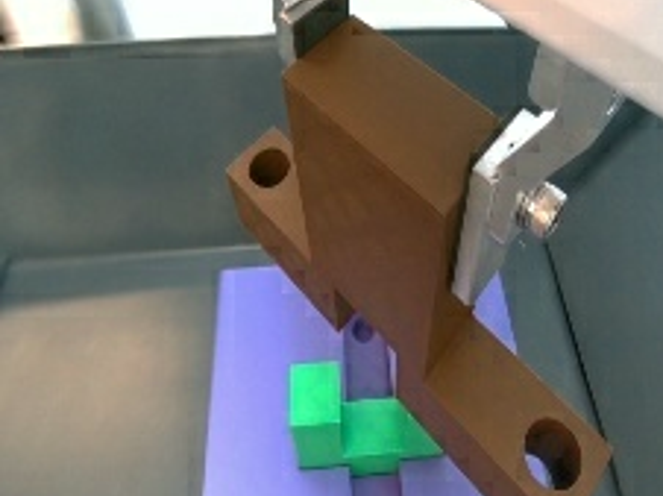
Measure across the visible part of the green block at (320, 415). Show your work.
Real size ~ 2.7 cm
Edges: (291, 415), (338, 415)
Size in the image = 338 - 291 = 47 px
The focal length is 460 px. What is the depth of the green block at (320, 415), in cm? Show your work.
Depth = focal length * real size / size in the image = 460 * 2.7 / 47 = 26.4 cm
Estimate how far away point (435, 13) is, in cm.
43.4
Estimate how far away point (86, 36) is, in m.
0.38
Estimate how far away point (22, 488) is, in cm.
34.6
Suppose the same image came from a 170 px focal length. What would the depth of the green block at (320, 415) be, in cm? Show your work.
Depth = focal length * real size / size in the image = 170 * 2.7 / 47 = 9.8 cm
